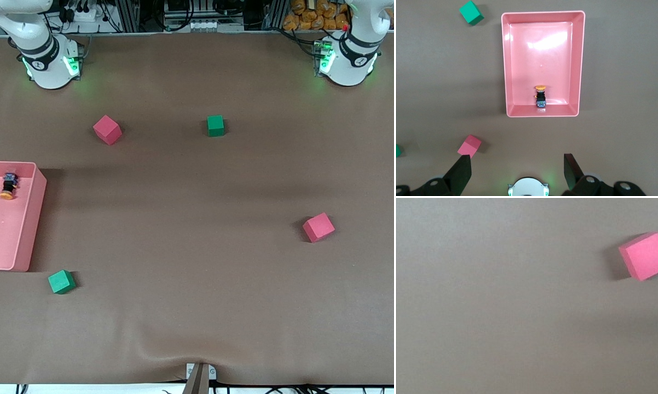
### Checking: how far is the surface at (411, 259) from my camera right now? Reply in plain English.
Roughly 0.639 meters from the viewpoint.

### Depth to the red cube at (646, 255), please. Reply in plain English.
0.550 meters or so.

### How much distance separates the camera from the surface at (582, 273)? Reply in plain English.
0.622 meters from the camera.

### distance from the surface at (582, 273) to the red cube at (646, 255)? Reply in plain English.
~0.119 meters

